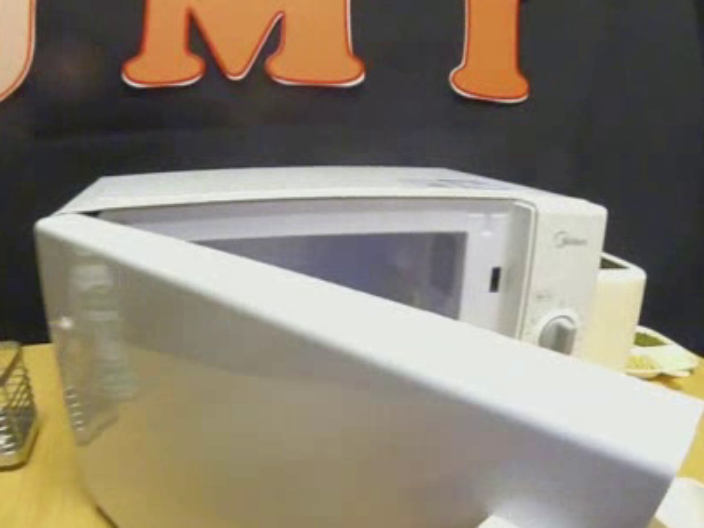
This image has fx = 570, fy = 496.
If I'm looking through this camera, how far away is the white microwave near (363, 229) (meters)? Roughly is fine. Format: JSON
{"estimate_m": 0.38}
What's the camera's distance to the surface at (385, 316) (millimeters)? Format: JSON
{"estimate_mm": 154}
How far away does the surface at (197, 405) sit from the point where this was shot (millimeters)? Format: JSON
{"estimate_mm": 196}
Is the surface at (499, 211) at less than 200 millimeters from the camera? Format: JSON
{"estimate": false}
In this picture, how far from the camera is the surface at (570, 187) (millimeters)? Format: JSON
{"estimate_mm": 994}
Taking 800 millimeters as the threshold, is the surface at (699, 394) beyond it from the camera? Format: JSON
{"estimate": false}
